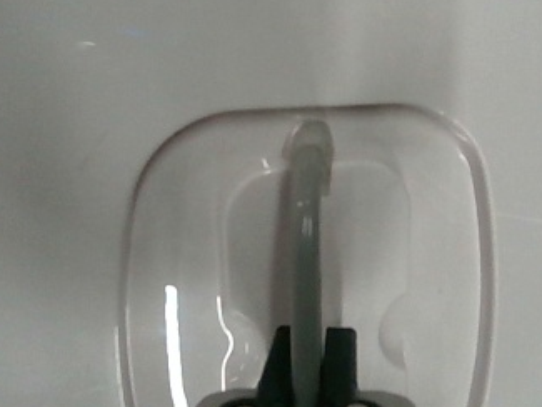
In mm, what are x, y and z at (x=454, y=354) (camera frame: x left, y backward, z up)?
(-50, -174, -41)

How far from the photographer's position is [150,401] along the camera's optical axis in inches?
6.61

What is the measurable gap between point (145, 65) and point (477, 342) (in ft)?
0.366

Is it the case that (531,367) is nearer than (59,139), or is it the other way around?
(59,139)

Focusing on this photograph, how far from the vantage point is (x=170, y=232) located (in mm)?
157

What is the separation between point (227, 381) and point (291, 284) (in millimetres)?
31

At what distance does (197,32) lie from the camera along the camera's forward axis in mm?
145

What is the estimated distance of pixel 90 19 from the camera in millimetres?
144

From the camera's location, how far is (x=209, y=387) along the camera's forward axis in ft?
0.551

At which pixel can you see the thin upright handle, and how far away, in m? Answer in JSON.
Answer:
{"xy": [307, 236], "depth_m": 0.144}

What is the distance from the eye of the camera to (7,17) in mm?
149

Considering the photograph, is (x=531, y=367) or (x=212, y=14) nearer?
(x=212, y=14)

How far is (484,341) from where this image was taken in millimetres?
174

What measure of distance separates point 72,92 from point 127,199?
0.088ft

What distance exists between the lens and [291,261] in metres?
0.156

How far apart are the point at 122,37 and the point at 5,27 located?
0.088ft

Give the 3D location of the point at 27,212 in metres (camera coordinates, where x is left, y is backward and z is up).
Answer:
(0.054, -0.154, -0.002)
